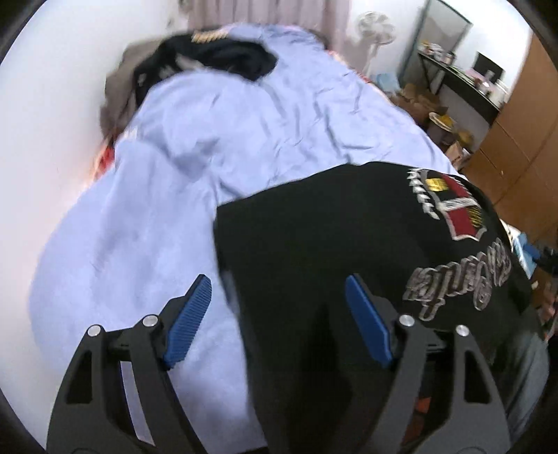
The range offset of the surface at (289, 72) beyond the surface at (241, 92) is 21.2 centimetres.
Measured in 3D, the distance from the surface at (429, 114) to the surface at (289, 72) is 158.9 centimetres.
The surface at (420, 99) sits 131.9 centimetres from the camera.
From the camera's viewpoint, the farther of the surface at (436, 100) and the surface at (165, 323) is the surface at (436, 100).
